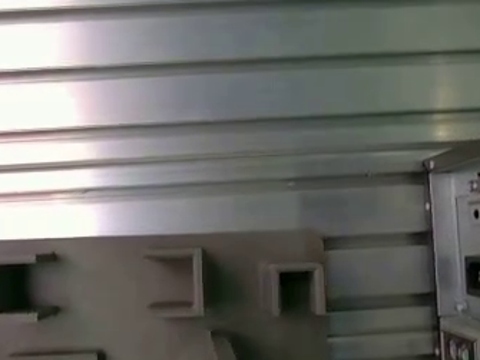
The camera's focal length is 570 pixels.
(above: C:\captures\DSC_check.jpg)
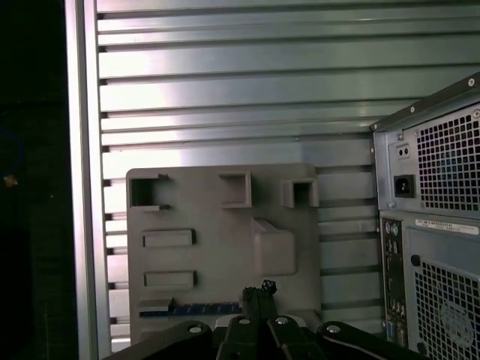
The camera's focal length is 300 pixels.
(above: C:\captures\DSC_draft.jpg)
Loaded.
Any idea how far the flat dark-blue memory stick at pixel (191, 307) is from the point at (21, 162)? ~117.5 cm
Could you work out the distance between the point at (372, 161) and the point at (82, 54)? ~36.6 cm
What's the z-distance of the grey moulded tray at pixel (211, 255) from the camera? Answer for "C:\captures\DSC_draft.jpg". ~33.7 cm
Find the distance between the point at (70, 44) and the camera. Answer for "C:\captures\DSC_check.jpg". ~37.1 cm
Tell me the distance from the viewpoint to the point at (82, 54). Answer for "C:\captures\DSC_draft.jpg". ~35.0 cm
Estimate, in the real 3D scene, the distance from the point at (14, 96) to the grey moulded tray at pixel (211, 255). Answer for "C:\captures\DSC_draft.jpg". ~125.9 cm
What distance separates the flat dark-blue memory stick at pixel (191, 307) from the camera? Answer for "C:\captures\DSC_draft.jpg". ~32.6 cm
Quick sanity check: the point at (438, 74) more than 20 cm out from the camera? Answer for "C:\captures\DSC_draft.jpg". yes
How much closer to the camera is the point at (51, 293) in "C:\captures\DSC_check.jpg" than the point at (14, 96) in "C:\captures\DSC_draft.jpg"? 81.2 cm
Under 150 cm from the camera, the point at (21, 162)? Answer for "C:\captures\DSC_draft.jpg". yes
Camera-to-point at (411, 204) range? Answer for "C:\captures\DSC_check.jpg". ~37.6 cm
